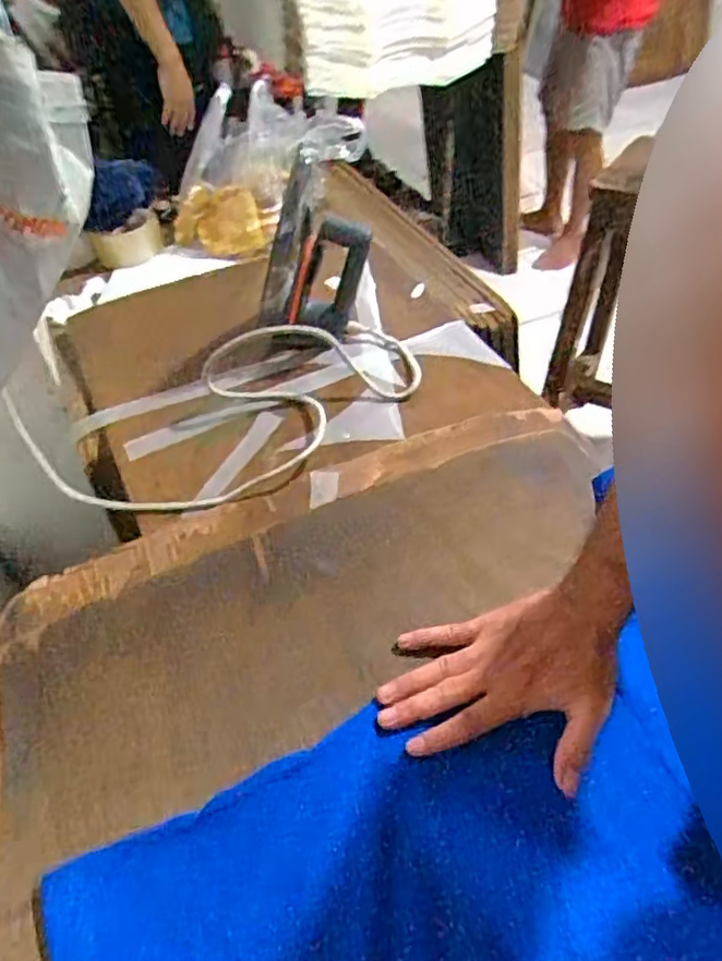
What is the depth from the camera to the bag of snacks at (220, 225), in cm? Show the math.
Edge pixels: (174, 220), (278, 220)
True size across the line of sight: about 15.7 cm
Size in pixels = 278 - 174 = 104 px
Focal length: about 690 px
Depth = focal length * true size / size in pixels = 690 * 15.7 / 104 = 104.2 cm
